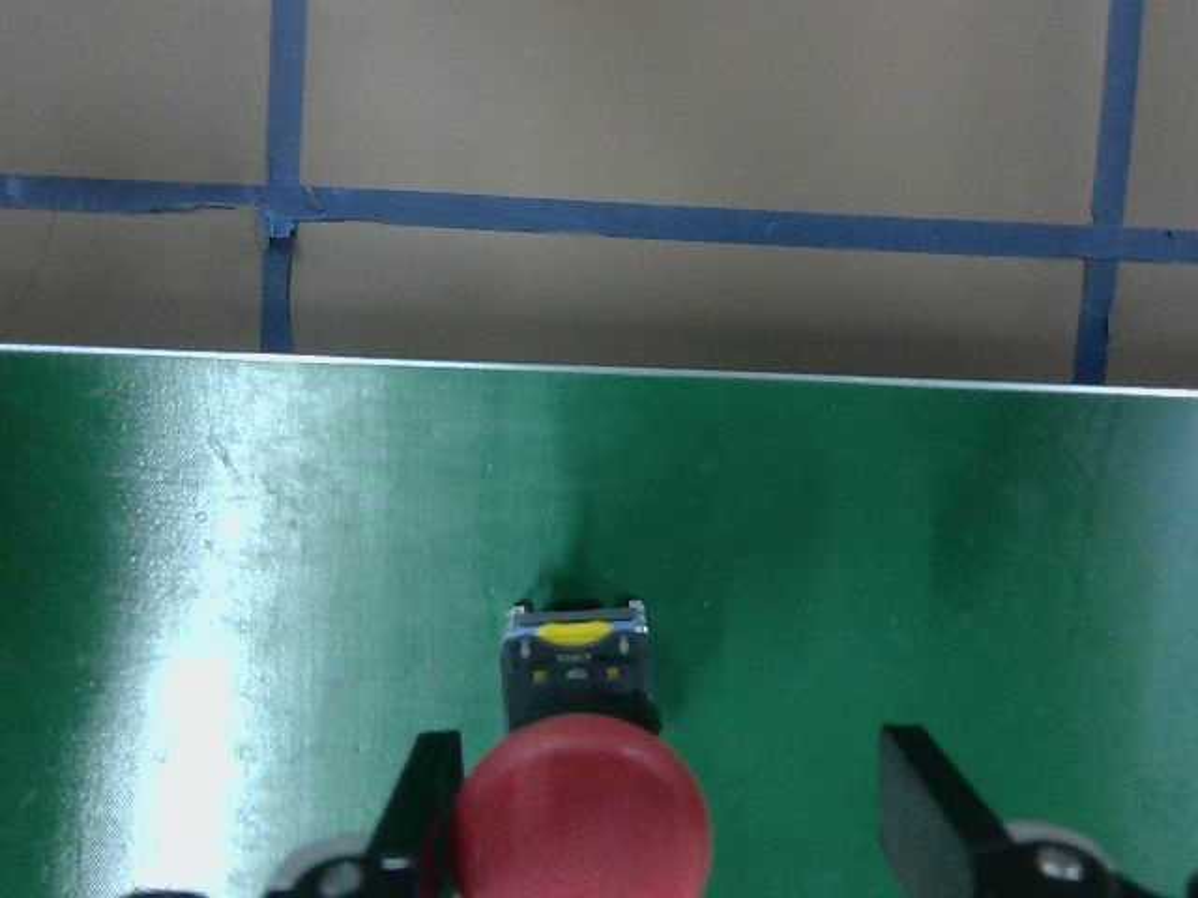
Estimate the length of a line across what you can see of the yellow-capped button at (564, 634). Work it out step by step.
Physical span ≈ 1.5 cm
Edge pixels: (536, 634), (609, 634)
Apparent span = 609 - 536 = 73 px
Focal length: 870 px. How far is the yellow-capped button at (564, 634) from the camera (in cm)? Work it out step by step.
Depth = focal length × physical span / apparent span = 870 × 1.5 / 73 = 17.9 cm
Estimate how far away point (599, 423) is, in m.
0.194
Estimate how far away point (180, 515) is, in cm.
19.6
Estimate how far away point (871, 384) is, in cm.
19.3
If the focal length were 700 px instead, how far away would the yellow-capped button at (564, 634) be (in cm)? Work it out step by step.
Depth = focal length × physical span / apparent span = 700 × 1.5 / 73 = 14.4 cm
